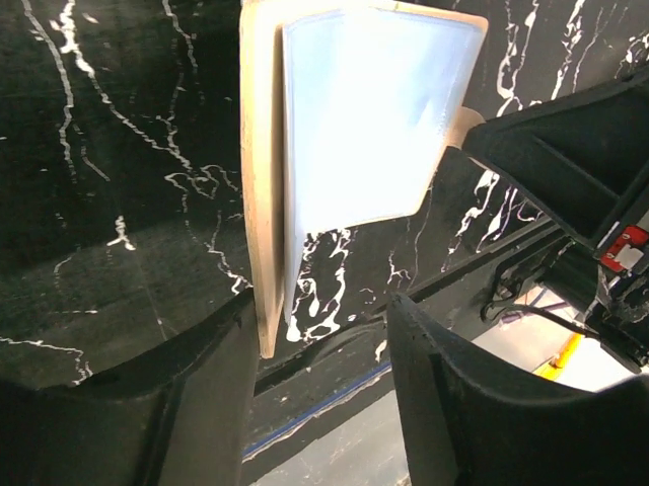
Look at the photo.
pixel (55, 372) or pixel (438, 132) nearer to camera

pixel (55, 372)

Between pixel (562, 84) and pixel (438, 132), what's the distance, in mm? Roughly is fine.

roughly 118 mm

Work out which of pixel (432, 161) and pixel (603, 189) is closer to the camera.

pixel (603, 189)

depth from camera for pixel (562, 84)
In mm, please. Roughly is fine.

roughly 270 mm

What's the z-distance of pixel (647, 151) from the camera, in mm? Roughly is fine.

roughly 159 mm

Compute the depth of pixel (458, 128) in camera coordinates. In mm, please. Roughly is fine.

roughly 219 mm

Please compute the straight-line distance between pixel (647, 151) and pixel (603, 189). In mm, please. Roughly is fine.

roughly 20 mm

